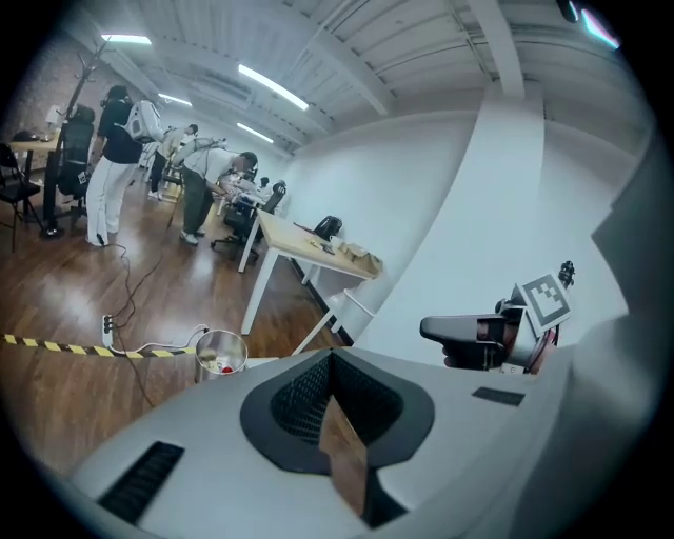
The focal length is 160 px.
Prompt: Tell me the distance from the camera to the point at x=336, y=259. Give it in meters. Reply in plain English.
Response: The camera is 1.19 meters from the point at x=336, y=259.

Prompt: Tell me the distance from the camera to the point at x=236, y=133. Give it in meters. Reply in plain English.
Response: The camera is 3.47 meters from the point at x=236, y=133.

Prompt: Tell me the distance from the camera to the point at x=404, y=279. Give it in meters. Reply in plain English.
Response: The camera is 0.98 meters from the point at x=404, y=279.

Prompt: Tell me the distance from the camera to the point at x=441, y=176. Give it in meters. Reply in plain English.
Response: The camera is 1.11 meters from the point at x=441, y=176.

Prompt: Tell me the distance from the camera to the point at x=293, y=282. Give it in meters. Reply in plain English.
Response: The camera is 2.11 meters from the point at x=293, y=282.

